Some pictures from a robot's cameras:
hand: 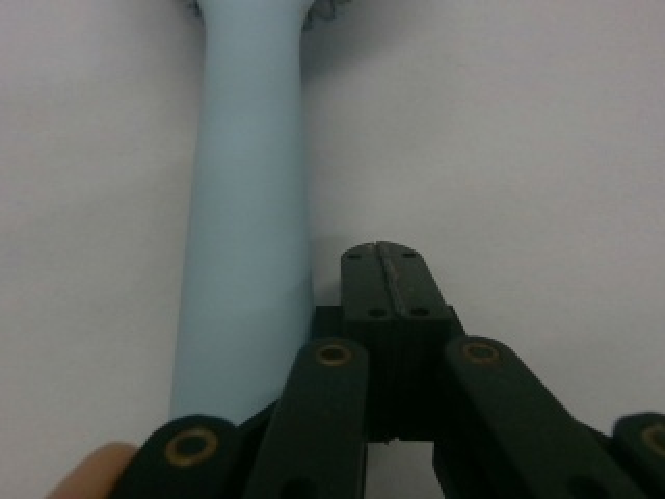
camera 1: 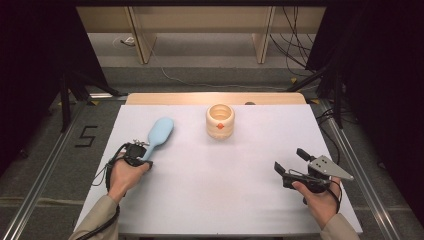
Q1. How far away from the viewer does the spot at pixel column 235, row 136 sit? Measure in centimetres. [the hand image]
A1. 8.3

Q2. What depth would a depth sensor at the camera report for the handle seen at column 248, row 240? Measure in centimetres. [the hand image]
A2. 7.9

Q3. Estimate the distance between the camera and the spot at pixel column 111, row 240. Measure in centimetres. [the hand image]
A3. 11.3

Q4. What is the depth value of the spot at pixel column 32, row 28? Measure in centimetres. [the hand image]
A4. 12.6

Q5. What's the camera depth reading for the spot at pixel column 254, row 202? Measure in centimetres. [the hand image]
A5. 8.0

